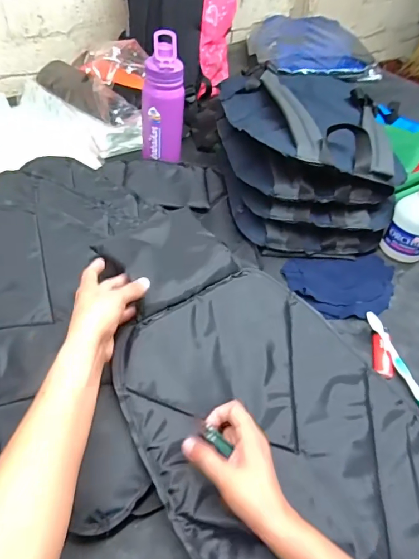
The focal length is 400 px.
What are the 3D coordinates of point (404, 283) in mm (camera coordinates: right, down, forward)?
(324, 6, 668)

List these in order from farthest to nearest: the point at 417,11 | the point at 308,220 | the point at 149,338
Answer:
the point at 417,11 → the point at 308,220 → the point at 149,338

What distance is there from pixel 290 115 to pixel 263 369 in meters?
0.433

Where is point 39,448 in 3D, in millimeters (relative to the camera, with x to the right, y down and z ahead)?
(-127, 127, 302)

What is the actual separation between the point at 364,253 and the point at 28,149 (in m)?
0.703

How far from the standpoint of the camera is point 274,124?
0.707 m

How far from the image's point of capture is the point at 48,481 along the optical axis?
0.959 feet

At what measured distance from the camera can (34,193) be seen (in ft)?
2.122

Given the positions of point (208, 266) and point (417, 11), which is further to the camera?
point (417, 11)

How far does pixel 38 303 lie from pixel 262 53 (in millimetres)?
1108

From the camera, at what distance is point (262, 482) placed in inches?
14.70

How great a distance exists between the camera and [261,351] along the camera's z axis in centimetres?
50.6

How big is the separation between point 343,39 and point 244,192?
3.034 feet

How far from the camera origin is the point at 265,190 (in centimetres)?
64.5

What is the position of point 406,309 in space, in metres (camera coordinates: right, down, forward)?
(0.312, 0.047, 0.636)

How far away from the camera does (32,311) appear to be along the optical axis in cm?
51.0

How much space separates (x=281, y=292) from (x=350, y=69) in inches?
36.29

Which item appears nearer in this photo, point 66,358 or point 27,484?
point 27,484

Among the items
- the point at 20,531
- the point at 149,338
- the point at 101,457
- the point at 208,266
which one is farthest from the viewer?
the point at 208,266

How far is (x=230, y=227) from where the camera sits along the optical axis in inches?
28.02

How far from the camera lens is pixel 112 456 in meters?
0.430

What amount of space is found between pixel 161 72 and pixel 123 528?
2.202 ft

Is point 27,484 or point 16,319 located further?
point 16,319
